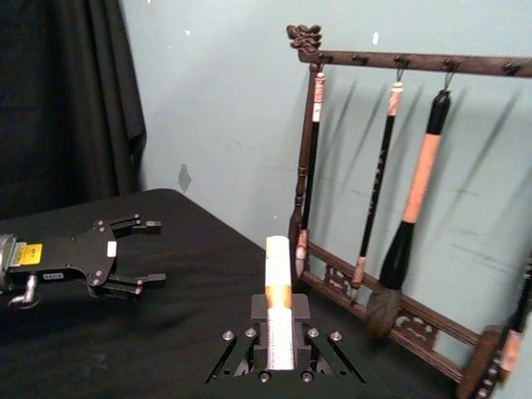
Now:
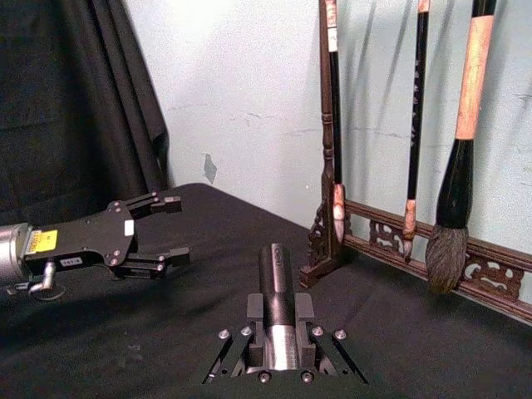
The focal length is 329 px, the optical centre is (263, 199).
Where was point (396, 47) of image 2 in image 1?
[369, 122]
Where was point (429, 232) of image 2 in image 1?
[373, 284]
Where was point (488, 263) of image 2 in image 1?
[414, 318]
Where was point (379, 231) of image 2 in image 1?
[332, 274]
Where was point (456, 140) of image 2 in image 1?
[403, 221]
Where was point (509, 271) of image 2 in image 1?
[428, 327]
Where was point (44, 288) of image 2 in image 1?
[26, 301]
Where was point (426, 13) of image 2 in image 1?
[393, 117]
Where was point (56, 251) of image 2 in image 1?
[40, 265]
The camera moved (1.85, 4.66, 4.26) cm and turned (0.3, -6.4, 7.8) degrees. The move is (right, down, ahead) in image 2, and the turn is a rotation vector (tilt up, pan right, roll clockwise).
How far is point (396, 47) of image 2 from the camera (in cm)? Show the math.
Match in image 1: (369, 122)
Lens distortion: small
Without the rotation = (369, 122) rotated by (-0.3, 6.4, -7.8) degrees = (399, 104)
Parallax in y = 104 - 47 = 57 px
Pixels from centre = 104 - 199 = -95 px
Depth = (focal length · move down - pixels from centre · move ahead) / parallax = (329 · 4.66 - (-95) · 4.26) / 57 = (1533.14 - (-404.7)) / 57 = 1937.84 / 57 = 34.0 cm
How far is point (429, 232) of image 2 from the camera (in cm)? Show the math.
Match in image 1: (373, 284)
Lens distortion: small
Without the rotation = (373, 284) rotated by (-0.3, 6.4, -7.8) degrees = (427, 271)
Parallax in y = 271 - 232 = 39 px
Pixels from centre = 271 - 199 = 72 px
Depth = (focal length · move down - pixels from centre · move ahead) / parallax = (329 · 4.66 - 72 · 4.26) / 39 = (1533.14 - 306.72) / 39 = 1226.42 / 39 = 31.4 cm
